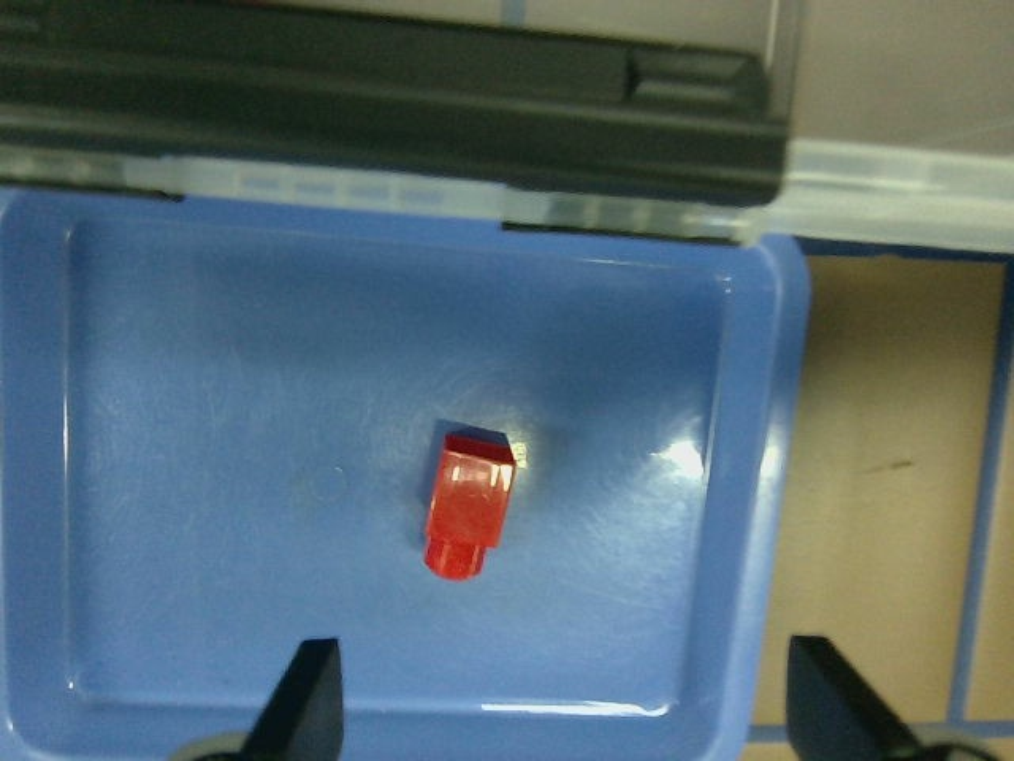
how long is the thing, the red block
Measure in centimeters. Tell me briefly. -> Taking its longest dimension, the red block measures about 6.4cm.
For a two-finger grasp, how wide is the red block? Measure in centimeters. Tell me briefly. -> A grasp on the red block requires a jaw opening of about 3.3cm.
